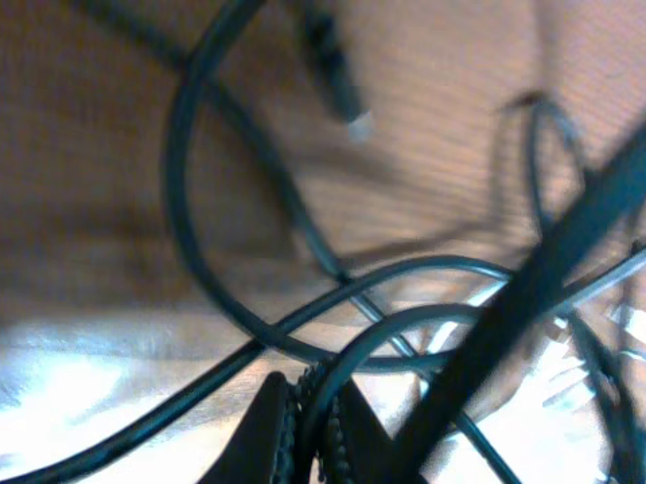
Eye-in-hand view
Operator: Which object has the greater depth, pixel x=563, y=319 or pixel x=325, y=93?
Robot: pixel x=563, y=319
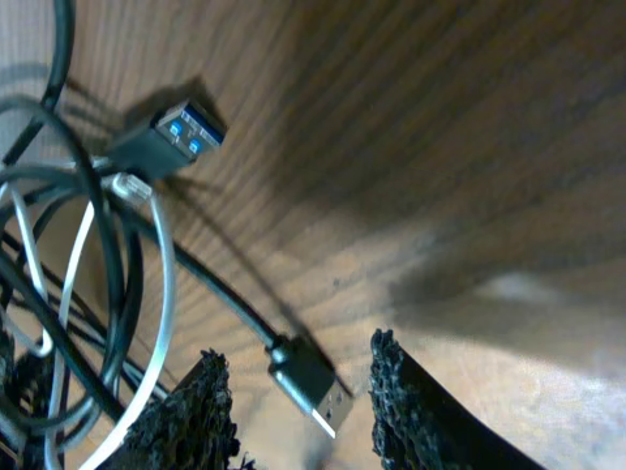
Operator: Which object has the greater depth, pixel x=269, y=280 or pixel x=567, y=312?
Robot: pixel x=269, y=280
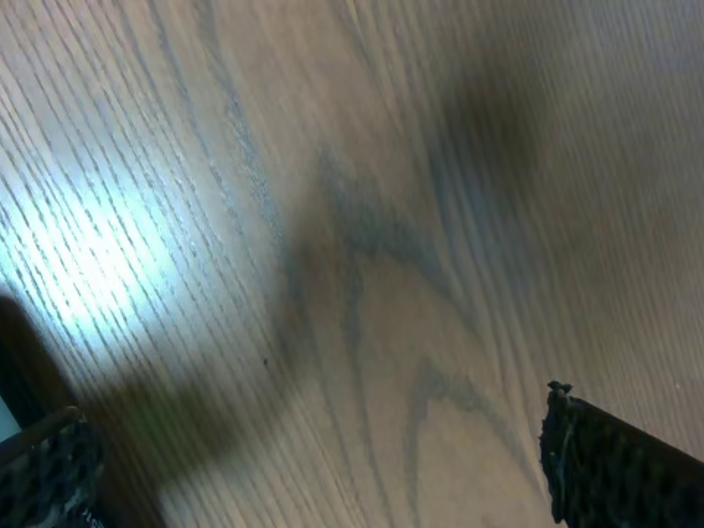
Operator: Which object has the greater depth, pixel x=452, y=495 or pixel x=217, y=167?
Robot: pixel x=452, y=495
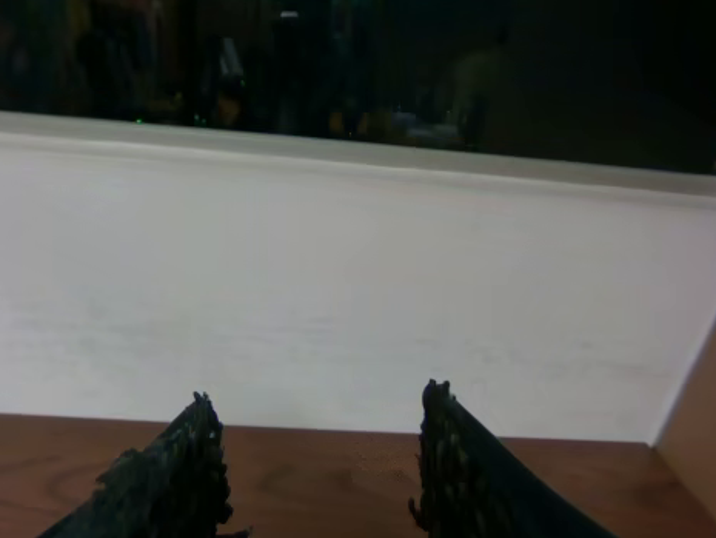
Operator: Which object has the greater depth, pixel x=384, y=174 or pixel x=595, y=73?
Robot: pixel x=595, y=73
